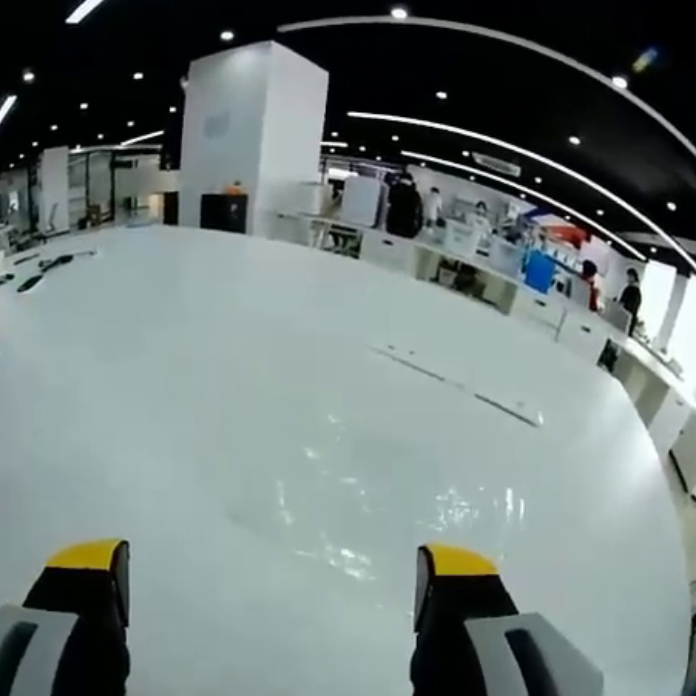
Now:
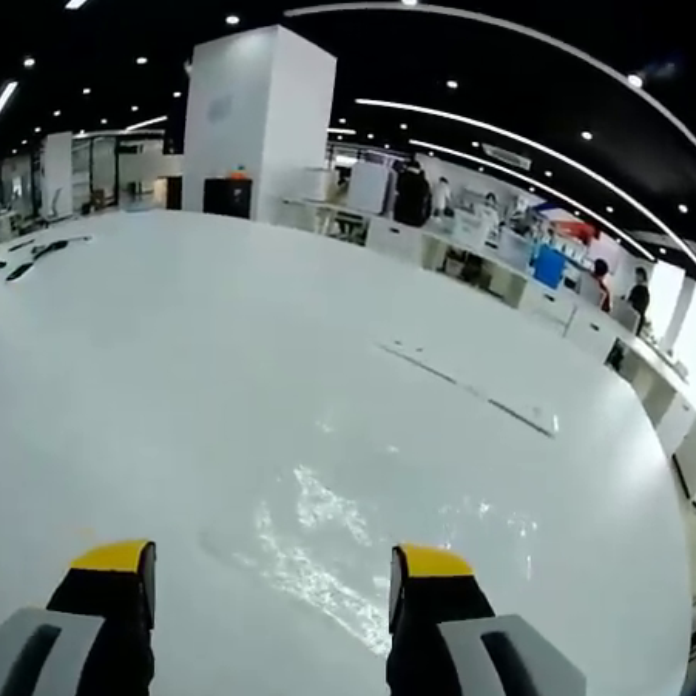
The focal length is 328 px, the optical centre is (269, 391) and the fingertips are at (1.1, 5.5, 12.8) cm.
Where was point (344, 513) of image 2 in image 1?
[350, 499]
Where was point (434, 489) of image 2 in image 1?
[431, 478]
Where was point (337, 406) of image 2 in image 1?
[338, 405]
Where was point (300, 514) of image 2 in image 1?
[309, 501]
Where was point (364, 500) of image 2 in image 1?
[367, 488]
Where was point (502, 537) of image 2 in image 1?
[491, 518]
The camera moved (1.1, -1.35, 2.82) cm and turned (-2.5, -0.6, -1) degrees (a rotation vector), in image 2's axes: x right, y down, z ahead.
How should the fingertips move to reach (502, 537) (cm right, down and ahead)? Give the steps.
Match in image 1: (491, 518)
Lens distortion: too large to triangulate
Depth by eye ≈ 20.9 cm
Right of the camera ≈ 20.2 cm
Down from the camera ≈ 12.6 cm
Offset = (right, down, depth) − fingertips = (20.2, 12.6, 20.9) − (1.1, 5.5, 12.8) = (19.1, 7.1, 8.1) cm
Is that point where the fingertips would close? no
